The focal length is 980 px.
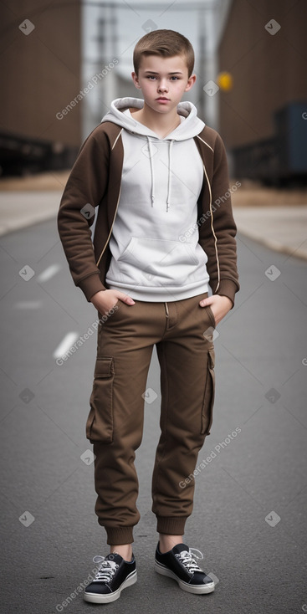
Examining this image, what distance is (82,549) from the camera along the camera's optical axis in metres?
3.53

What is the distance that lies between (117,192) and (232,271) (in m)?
0.50

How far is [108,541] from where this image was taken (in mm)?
3189

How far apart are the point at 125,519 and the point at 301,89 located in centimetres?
2735

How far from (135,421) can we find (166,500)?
33 centimetres

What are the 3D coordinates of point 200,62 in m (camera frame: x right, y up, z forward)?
(2.57, 13.42, 53.59)

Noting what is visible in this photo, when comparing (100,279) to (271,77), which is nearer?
(100,279)

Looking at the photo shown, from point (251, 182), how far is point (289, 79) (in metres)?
8.65

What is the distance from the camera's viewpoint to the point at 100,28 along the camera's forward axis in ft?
195

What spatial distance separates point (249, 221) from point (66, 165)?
22.2 meters

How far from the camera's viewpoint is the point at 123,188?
3066 mm

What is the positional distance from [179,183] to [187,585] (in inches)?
51.0

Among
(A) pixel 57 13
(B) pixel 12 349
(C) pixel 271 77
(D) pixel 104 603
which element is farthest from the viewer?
(A) pixel 57 13

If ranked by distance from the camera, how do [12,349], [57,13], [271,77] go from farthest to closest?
[57,13]
[271,77]
[12,349]

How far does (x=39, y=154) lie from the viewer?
3841cm

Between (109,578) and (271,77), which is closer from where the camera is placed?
(109,578)

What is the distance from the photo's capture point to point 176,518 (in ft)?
10.7

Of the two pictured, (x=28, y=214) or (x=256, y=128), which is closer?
(x=28, y=214)

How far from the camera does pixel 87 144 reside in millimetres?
3051

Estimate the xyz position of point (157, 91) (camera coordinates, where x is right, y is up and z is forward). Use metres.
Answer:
(0.01, 0.66, 2.97)

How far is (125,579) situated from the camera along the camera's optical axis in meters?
3.16

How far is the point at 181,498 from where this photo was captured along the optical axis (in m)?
3.26

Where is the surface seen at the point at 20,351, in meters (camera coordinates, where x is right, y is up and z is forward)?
(-1.00, -0.34, 7.37)
